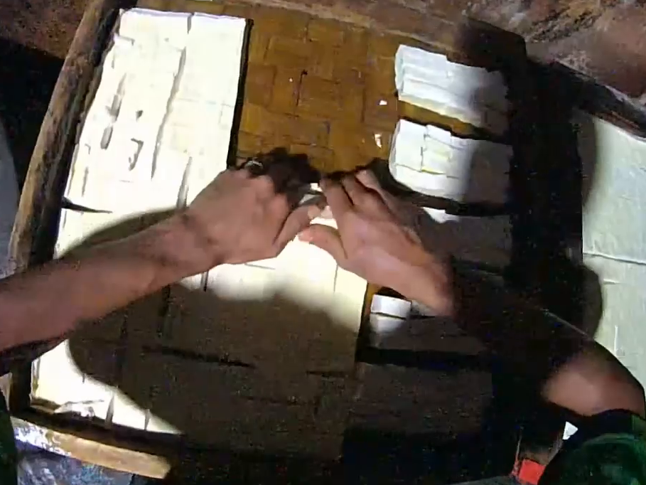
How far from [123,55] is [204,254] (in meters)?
0.277

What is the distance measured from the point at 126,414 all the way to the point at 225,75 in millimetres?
392

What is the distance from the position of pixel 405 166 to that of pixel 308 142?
4.62 inches

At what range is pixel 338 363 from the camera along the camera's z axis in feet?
1.504

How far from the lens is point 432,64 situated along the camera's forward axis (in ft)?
1.726

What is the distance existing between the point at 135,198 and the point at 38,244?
4.58 inches

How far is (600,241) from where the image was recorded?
1.953 feet

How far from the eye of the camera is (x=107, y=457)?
0.357 m

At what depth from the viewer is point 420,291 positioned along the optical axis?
0.406 metres

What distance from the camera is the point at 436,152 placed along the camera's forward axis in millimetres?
503

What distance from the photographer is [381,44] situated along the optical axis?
0.568 m

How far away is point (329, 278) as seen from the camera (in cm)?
46.8

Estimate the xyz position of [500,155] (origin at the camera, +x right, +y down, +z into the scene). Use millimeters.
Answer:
(240, -108, 545)

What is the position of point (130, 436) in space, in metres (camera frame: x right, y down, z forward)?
(-0.189, 0.207, 0.390)

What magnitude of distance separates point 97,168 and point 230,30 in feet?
0.752

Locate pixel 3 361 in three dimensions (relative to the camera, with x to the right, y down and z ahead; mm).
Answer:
(-213, 90, 234)

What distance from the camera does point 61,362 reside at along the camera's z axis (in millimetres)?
386
